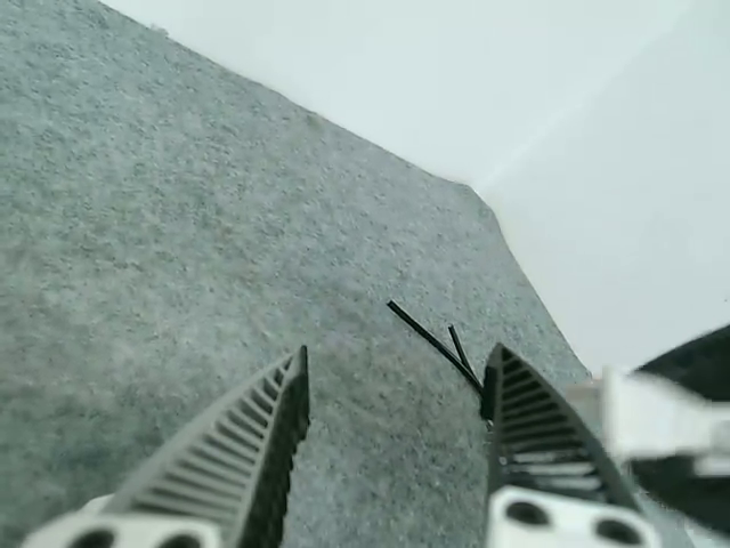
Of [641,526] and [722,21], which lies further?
[722,21]

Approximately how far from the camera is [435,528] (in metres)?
0.277

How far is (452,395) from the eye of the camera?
1.135 ft

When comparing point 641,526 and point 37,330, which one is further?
point 37,330

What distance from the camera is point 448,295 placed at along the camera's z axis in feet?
1.354

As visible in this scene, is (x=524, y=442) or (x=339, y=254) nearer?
(x=524, y=442)

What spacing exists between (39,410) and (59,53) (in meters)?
0.188

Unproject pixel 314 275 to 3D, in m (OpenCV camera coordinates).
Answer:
(-0.023, 0.003, 0.313)

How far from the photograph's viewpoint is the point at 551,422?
3.79 inches

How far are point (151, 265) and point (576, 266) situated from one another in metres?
0.502

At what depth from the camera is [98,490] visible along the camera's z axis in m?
0.179

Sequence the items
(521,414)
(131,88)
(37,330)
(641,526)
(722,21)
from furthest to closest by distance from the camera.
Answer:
1. (722,21)
2. (131,88)
3. (37,330)
4. (521,414)
5. (641,526)

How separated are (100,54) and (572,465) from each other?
0.306 metres

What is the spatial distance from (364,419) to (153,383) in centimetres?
11.6

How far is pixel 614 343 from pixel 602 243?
0.362 ft

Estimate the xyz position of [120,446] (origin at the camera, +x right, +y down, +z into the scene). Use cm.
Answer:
(-8.5, 6.5, 19.0)

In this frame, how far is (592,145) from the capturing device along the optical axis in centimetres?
60.4

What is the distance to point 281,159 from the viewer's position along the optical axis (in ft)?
1.159

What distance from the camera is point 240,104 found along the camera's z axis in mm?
353

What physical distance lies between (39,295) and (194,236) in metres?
0.082

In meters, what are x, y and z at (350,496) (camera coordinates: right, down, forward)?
(-0.001, 0.108, 0.249)

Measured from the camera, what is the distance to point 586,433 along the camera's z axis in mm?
92

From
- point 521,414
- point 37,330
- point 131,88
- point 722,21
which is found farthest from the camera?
point 722,21
